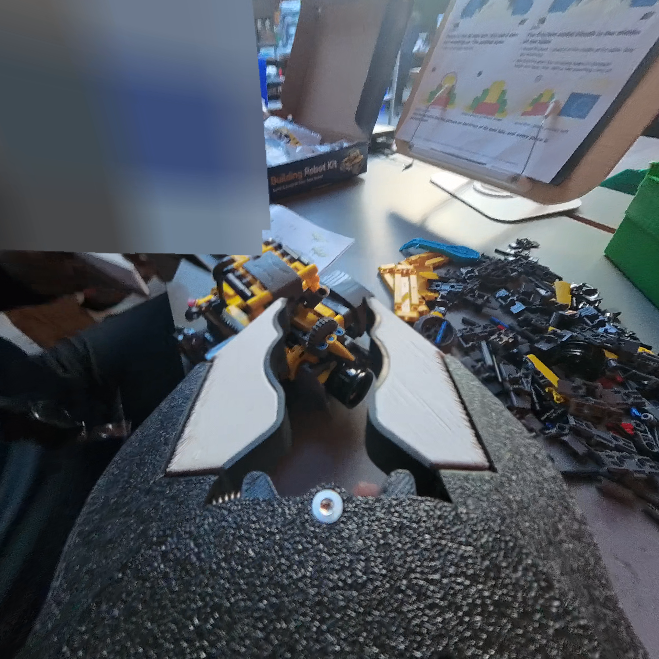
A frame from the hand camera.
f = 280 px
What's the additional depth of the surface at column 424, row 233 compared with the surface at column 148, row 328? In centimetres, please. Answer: approx. 5.4 centimeters
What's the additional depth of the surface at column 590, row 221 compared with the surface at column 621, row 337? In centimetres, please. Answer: approx. 18.4 centimeters
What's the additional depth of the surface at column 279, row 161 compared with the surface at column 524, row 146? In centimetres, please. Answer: approx. 21.7 centimeters
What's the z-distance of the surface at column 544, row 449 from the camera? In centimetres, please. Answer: approx. 19.2 centimeters
